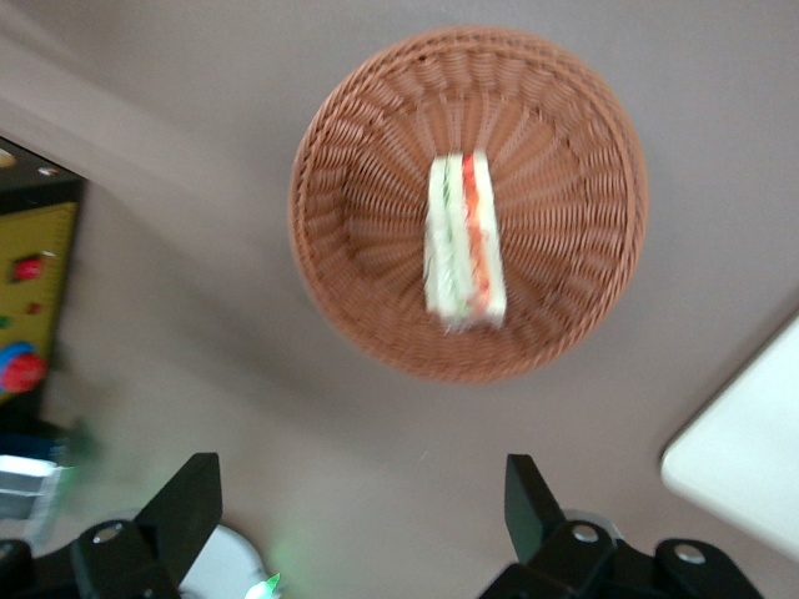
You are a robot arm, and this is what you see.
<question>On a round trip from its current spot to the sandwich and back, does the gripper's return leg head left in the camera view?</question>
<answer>Yes</answer>
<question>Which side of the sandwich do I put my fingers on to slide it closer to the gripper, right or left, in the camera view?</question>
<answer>Right</answer>
